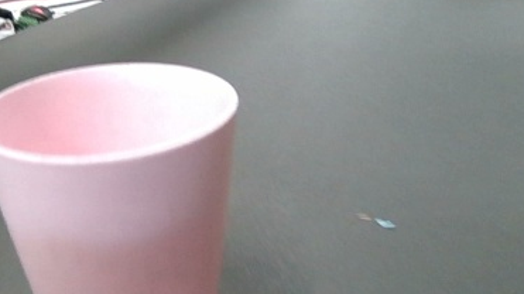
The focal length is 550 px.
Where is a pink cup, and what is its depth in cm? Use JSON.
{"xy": [108, 159], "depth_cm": 12.1}
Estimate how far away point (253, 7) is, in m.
0.696
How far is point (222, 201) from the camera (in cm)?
15.4
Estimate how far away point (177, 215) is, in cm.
13.7
